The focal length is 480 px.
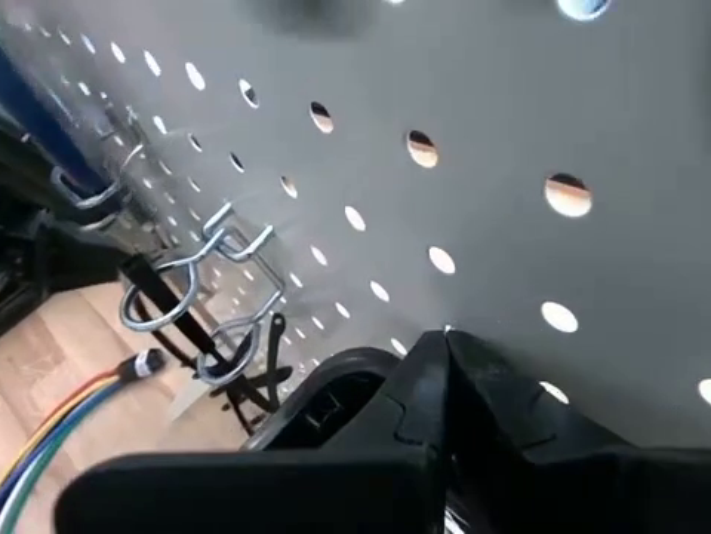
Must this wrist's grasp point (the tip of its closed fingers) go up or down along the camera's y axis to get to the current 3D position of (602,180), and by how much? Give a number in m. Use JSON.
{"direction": "up", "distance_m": 0.028}

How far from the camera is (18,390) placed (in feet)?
1.565

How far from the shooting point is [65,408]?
1.433 ft

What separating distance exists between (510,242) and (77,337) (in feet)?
1.741

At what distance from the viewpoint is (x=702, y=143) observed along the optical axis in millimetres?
39

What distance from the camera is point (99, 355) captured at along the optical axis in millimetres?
474

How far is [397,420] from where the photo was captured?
0.064 meters

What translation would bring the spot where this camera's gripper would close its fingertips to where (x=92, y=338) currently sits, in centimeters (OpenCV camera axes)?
(-27.7, 5.2, 38.5)

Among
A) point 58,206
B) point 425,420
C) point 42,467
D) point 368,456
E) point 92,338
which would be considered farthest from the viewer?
point 92,338

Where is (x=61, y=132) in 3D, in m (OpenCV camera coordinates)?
(-0.168, -0.077, 0.290)

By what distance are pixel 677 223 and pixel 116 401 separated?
1.541ft

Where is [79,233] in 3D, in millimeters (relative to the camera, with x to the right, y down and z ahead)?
(-161, -19, 295)

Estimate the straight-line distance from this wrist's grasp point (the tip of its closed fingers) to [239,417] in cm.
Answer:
30.6

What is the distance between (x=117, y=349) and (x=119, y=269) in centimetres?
19.0

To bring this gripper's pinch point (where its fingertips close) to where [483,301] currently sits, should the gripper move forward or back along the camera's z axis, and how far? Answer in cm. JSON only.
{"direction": "back", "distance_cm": 2.6}

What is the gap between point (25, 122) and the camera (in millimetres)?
272

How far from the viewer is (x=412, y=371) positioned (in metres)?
0.081

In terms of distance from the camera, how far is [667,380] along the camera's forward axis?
60 millimetres

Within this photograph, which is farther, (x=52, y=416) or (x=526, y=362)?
(x=52, y=416)

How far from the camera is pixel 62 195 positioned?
294 mm

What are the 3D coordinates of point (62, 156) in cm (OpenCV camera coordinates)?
(-17.0, -6.4, 29.5)

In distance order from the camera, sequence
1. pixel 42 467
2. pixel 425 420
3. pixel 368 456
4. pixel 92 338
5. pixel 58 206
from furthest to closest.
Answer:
pixel 92 338 > pixel 42 467 > pixel 58 206 > pixel 425 420 > pixel 368 456

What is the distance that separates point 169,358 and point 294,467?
0.445 meters

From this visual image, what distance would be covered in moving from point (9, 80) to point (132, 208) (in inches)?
3.44

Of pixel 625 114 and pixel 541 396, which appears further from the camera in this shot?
pixel 541 396

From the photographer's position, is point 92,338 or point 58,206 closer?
point 58,206

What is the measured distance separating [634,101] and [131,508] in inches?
2.12
